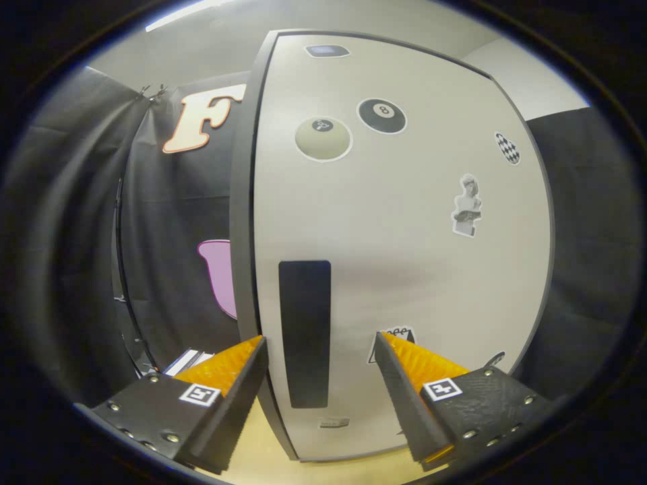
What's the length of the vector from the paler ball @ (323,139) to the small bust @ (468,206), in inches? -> 5.3 inches
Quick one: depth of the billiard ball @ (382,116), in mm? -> 152 millimeters
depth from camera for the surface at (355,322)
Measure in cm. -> 15.0 centimeters
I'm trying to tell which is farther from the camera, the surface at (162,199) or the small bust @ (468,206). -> the surface at (162,199)
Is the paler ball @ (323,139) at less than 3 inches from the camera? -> no
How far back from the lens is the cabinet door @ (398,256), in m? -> 0.152 meters
